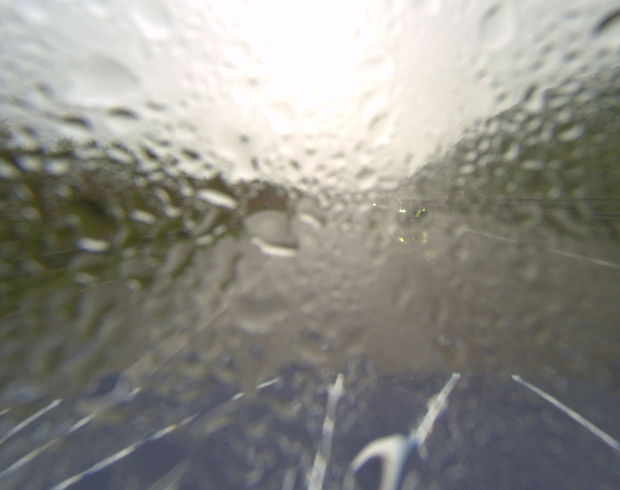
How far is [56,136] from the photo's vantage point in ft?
60.6

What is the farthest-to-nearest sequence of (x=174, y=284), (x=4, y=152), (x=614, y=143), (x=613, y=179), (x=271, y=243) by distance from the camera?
(x=614, y=143)
(x=613, y=179)
(x=4, y=152)
(x=271, y=243)
(x=174, y=284)

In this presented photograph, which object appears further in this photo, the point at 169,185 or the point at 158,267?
the point at 169,185

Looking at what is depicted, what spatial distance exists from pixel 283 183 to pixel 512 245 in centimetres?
5955

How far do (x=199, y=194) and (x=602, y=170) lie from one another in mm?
54695

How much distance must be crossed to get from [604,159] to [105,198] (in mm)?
70325

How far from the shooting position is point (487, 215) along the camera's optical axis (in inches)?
963

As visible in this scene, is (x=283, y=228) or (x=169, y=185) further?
(x=169, y=185)

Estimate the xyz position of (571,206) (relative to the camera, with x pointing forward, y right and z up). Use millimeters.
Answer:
(14794, 12357, 1793)

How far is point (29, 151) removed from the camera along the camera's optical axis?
642 inches

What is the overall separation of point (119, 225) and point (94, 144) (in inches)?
323

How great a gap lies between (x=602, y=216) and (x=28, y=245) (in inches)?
795

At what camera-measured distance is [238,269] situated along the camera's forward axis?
9.09m

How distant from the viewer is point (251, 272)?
28.4 ft

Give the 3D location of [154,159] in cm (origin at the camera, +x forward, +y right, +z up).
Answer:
(2759, -1208, 694)

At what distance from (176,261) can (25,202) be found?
6.65 metres

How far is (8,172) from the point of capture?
577 inches

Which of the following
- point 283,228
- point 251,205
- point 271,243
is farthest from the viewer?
point 251,205

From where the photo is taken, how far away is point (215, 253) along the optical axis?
11954 millimetres

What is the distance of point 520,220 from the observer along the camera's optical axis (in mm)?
19378

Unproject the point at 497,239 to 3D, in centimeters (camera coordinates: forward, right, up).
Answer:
(1252, 726, 24)

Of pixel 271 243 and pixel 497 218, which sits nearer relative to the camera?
pixel 271 243

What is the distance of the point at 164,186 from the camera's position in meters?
25.9
